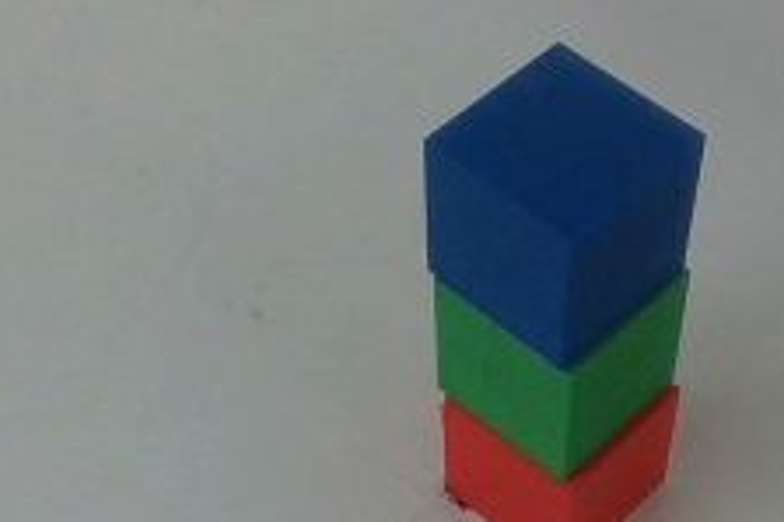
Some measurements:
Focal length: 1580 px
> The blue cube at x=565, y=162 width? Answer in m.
Looks like 0.070 meters.
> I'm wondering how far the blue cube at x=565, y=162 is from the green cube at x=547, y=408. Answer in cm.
About 7.4 centimeters apart.
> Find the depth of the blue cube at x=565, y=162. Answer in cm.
Roughly 38.2 centimeters.
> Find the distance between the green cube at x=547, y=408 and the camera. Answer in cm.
About 42.3 centimeters from the camera.
